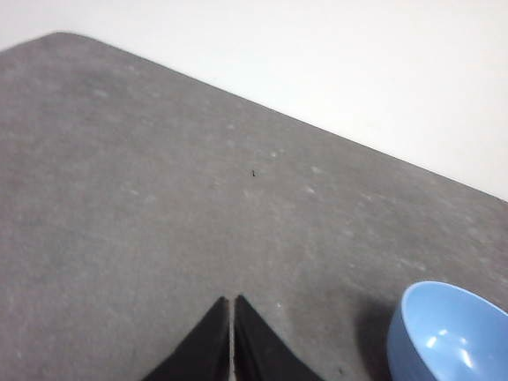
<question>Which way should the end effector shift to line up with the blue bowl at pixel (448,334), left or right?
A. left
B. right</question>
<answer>B.</answer>
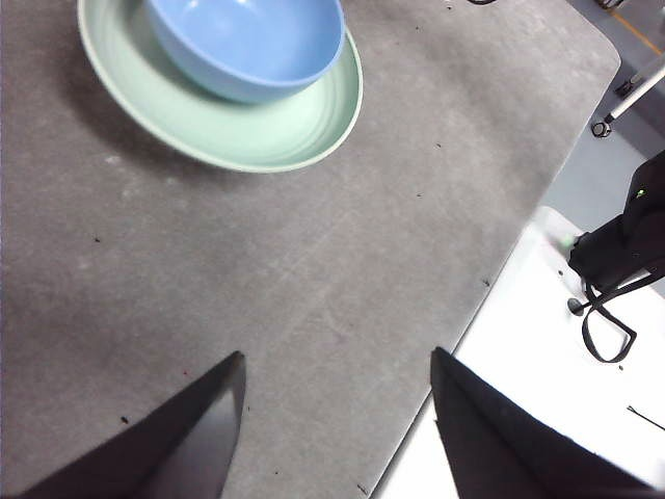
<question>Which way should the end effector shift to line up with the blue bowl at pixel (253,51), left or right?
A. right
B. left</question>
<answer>B.</answer>
